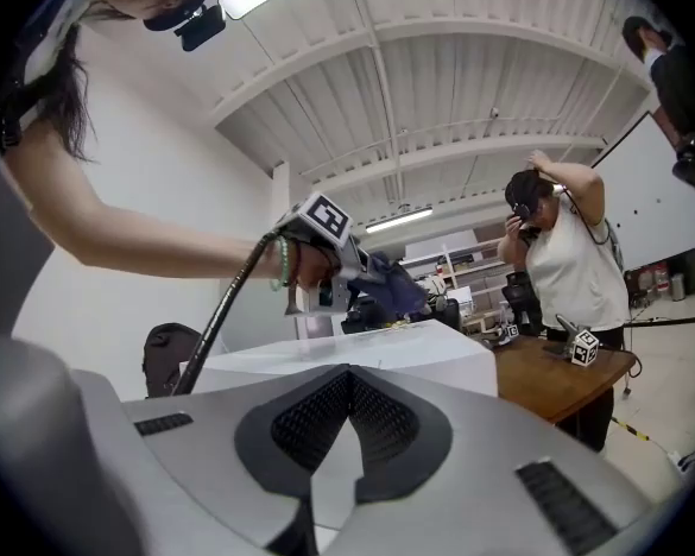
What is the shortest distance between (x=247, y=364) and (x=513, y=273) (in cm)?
275.2

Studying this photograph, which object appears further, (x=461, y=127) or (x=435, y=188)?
(x=435, y=188)

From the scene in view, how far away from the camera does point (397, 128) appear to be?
1.645m

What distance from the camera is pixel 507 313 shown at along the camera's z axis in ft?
8.105

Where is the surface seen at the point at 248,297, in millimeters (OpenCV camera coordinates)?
(-543, 111, 917)

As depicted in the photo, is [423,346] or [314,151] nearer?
[423,346]

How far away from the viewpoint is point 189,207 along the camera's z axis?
896mm

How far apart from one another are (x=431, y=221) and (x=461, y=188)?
1.000 meters

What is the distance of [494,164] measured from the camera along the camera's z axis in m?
2.194

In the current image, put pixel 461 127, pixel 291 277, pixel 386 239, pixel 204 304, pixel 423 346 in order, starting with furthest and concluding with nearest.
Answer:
1. pixel 386 239
2. pixel 461 127
3. pixel 204 304
4. pixel 291 277
5. pixel 423 346

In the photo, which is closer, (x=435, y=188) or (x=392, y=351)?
(x=392, y=351)

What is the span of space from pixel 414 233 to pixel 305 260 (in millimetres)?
4038

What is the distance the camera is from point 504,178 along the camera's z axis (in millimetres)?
2545

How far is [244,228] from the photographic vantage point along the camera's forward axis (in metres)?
1.367

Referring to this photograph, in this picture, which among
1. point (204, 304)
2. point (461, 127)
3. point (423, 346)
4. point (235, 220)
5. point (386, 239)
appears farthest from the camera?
point (386, 239)

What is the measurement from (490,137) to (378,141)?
164.4 centimetres

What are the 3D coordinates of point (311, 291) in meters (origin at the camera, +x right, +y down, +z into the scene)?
(-0.045, 0.017, 0.221)

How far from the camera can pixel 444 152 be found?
6.101 ft

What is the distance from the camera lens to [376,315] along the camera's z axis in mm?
3165

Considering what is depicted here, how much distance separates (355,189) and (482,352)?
2.927 m

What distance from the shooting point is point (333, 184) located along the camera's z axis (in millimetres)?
2285

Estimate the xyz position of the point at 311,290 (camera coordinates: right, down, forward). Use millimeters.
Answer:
(-45, 16, 223)

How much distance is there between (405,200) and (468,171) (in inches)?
48.56
